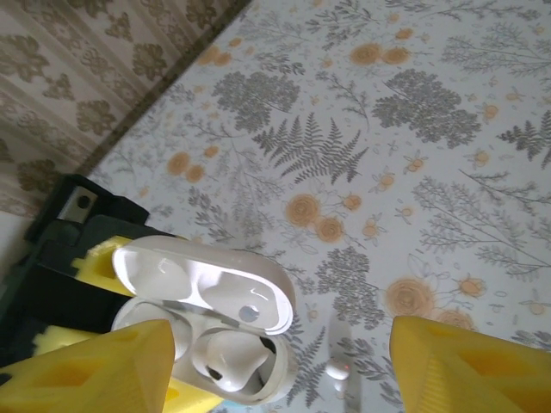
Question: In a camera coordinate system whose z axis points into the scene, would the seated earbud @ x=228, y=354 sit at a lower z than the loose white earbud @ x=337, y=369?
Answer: Yes.

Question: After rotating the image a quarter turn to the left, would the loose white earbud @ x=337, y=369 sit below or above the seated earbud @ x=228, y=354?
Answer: Above.

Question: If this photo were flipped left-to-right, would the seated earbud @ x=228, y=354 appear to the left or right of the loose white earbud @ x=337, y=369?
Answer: Right.

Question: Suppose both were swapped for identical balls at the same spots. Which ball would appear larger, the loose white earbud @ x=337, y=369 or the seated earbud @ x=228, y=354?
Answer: The seated earbud.

